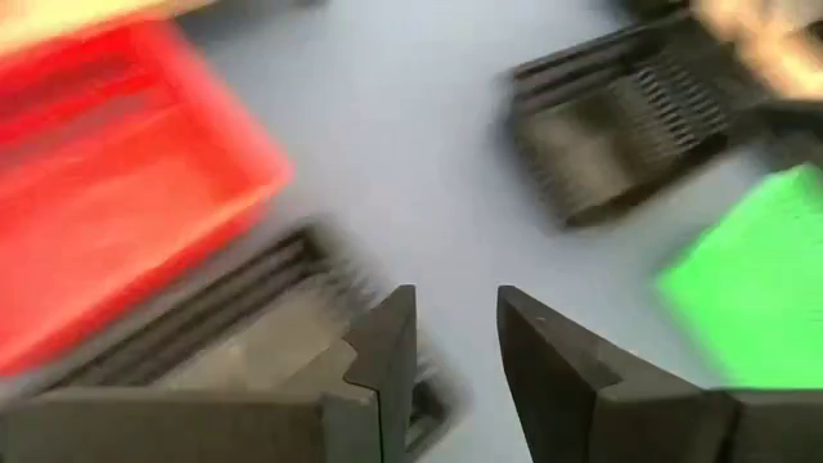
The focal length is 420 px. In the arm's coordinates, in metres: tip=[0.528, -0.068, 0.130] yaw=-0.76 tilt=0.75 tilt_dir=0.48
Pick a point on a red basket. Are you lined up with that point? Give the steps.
Red basket: pixel (144, 169)
Going straight down, the gripper lands at: (366, 350)
Offset right in the picture ≈ -0.125 m
Offset up in the picture ≈ 0.094 m
Picture right, in the arm's axes = (cos(yaw), sin(yaw)) = (cos(-0.76), sin(-0.76)) = (0.725, -0.689)
Picture up, in the arm's axes = (-sin(yaw), cos(yaw)) = (0.689, 0.725)
Move = offset right · picture right + offset up · picture up = -0.125 · (0.725, -0.689) + 0.094 · (0.689, 0.725) = (-0.026, 0.154) m
Goal = tip + move = (0.528, -0.068) + (-0.026, 0.154) = (0.502, 0.086) m
Length of the move = √((-0.026)² + 0.154²) = 0.156 m
Lined up (within 0.02 m)? 0.156 ≥ 0.02, so no
